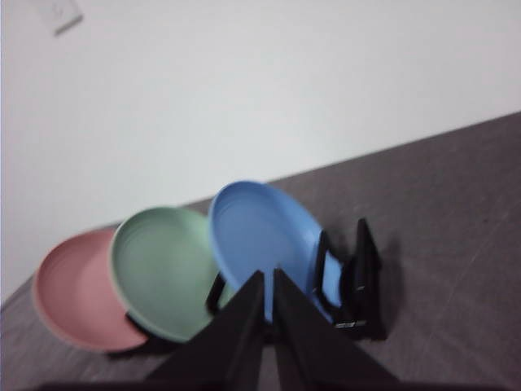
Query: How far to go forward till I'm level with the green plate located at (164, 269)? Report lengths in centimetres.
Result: 31.8 cm.
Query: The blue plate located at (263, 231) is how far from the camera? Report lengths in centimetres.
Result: 46.1 cm or so.
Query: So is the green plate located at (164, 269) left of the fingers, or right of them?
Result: Looks like left.
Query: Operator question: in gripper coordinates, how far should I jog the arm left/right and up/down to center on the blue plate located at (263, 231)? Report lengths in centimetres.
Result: It's 0.5 cm left and 13.9 cm down in the gripper's frame.
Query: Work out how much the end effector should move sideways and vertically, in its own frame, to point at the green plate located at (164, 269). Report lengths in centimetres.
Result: You'd move 13.8 cm left and 19.9 cm down.
